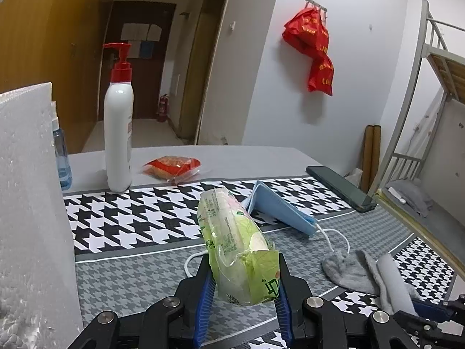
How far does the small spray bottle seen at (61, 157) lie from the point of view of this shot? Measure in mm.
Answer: 237 mm
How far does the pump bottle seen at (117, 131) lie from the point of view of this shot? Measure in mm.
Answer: 232 mm
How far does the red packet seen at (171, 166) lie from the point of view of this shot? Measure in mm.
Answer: 327 mm
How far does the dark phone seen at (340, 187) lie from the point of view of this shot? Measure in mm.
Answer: 423 mm
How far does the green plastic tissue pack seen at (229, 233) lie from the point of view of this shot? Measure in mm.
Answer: 111 mm
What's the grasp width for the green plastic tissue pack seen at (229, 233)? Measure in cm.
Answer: 3.0 cm
